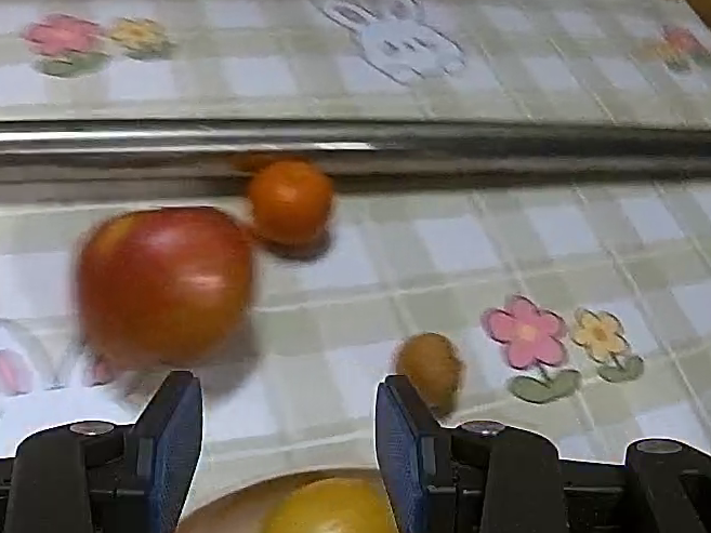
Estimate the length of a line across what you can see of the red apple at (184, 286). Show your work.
Physical size ≈ 6.3 cm
Endpoints: (75, 291), (253, 283)
Apparent size = sqrt((253 - 75)^2 + (291 - 283)^2) = 178 px
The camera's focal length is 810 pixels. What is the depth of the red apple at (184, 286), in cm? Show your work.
Depth = focal length * physical size / apparent size = 810 * 6.3 / 178 = 28.7 cm
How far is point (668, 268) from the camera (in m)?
0.40
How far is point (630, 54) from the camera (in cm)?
54.2
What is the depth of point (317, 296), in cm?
34.1
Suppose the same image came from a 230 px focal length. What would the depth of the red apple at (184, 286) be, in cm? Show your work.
Depth = focal length * physical size / apparent size = 230 * 6.3 / 178 = 8.1 cm
